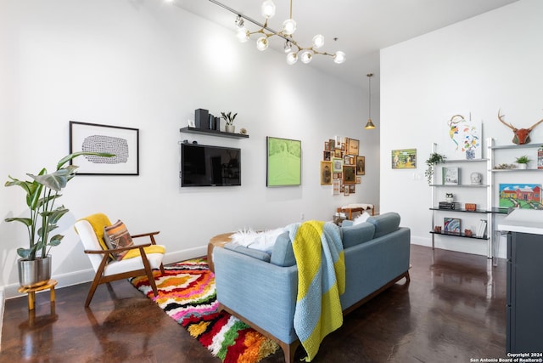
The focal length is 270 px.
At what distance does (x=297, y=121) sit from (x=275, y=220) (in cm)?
221

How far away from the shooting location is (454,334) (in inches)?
86.0

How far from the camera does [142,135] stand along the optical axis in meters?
3.81

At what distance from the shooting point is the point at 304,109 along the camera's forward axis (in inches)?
243

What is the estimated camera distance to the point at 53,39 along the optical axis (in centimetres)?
312

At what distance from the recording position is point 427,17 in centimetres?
441

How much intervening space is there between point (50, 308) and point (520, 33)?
271 inches

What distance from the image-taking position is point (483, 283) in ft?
10.7

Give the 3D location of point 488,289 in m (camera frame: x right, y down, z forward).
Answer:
(2.44, 1.21, 3.07)

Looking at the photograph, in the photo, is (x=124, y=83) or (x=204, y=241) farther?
(x=204, y=241)

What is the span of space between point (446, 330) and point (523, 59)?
4170 mm

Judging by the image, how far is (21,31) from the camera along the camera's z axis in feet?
9.68

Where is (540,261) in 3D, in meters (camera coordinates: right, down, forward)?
(1.53, 0.45, 1.55)

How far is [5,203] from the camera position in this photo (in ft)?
9.52

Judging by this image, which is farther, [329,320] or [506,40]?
[506,40]

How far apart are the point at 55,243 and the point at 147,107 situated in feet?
6.75

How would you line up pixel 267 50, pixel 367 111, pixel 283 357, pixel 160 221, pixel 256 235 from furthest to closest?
pixel 367 111 > pixel 267 50 > pixel 160 221 > pixel 256 235 > pixel 283 357

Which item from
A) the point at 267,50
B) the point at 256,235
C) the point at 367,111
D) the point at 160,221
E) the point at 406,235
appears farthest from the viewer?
the point at 367,111

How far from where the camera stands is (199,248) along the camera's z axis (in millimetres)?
4402

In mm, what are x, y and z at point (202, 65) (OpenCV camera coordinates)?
(-1122, -1886, 4426)

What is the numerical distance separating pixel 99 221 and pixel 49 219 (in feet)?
1.42

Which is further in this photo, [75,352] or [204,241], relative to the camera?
[204,241]

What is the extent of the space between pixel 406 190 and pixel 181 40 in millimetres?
4726
